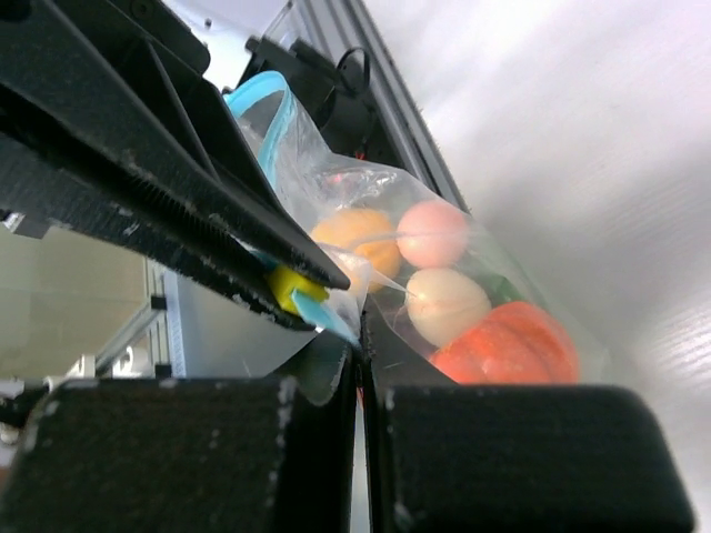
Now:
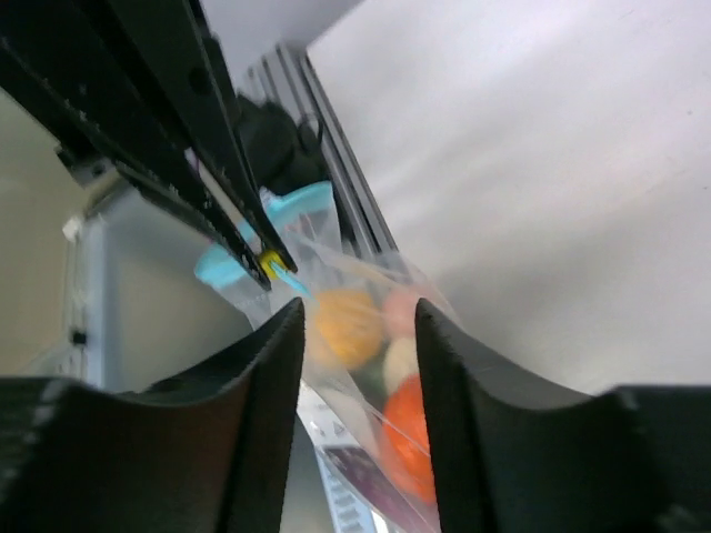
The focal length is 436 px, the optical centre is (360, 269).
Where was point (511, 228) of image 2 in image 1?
[607, 167]
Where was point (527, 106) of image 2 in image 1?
out of view
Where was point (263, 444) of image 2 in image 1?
on the gripper
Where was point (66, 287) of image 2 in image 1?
hidden
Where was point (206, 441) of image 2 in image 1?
on the gripper
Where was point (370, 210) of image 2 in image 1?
[429, 156]
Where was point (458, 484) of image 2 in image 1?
on the gripper
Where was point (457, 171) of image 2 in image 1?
[533, 98]
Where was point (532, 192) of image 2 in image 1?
[637, 116]
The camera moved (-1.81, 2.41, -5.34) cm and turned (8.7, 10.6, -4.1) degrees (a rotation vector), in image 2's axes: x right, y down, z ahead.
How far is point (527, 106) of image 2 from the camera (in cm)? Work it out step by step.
Match in image 1: out of view, so can't triangulate
Estimated depth ~ 42.7 cm
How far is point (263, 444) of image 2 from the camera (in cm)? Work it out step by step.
Match in image 1: it moves with the camera, so can't triangulate
Estimated depth ~ 9.2 cm
